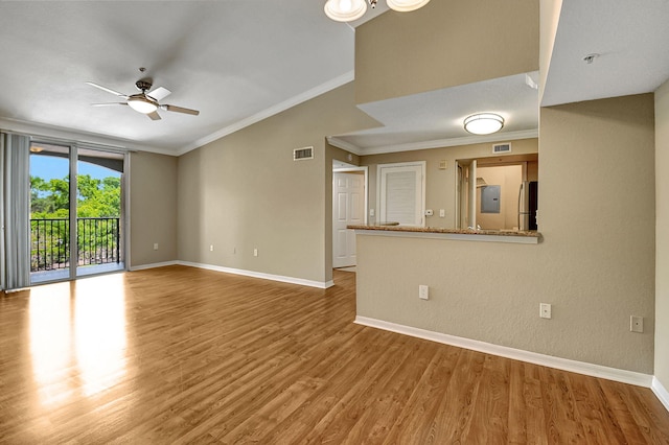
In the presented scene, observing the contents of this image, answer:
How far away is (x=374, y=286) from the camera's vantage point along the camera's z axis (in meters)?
3.30

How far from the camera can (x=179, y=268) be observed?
650 cm

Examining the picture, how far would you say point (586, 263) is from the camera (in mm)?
2338

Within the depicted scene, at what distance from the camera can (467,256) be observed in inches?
109

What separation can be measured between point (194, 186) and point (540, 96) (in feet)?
21.6

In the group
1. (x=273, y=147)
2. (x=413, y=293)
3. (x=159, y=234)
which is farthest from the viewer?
(x=159, y=234)

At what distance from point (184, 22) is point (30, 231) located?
468cm

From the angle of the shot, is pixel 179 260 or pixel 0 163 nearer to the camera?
pixel 0 163

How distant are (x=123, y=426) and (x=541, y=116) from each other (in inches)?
146

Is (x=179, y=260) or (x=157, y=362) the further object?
(x=179, y=260)

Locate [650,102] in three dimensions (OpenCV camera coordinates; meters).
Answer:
(2.33, -0.88, 2.14)

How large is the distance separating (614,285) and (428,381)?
64.1 inches

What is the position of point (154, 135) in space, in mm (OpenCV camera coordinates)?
(-3594, -1740, 5801)

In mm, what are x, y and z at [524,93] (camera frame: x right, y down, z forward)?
(1843, -1254, 2826)

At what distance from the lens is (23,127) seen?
4625mm

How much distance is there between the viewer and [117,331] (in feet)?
10.1

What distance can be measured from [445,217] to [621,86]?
3.11 meters

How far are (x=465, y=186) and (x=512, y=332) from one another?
3.25m

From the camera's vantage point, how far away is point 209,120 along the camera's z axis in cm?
539

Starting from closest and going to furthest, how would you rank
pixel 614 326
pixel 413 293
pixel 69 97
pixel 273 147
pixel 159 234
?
pixel 614 326 < pixel 413 293 < pixel 69 97 < pixel 273 147 < pixel 159 234

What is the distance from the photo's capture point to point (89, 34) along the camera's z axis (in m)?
2.85

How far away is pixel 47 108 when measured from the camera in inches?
165

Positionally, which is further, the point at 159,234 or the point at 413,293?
the point at 159,234
